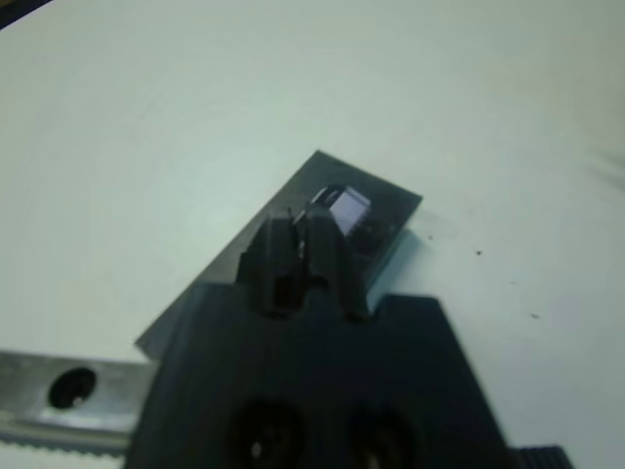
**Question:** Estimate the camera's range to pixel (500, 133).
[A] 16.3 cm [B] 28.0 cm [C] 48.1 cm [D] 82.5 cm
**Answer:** [A] 16.3 cm

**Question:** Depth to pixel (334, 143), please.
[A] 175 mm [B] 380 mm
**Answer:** [A] 175 mm

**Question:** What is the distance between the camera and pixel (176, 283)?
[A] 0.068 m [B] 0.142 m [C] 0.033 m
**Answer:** [B] 0.142 m

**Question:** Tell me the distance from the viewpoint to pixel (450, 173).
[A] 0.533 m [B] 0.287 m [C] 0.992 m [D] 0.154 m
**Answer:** [D] 0.154 m

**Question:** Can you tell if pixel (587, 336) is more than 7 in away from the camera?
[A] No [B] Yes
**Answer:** [A] No

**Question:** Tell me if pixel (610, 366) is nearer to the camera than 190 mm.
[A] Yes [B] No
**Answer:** [A] Yes

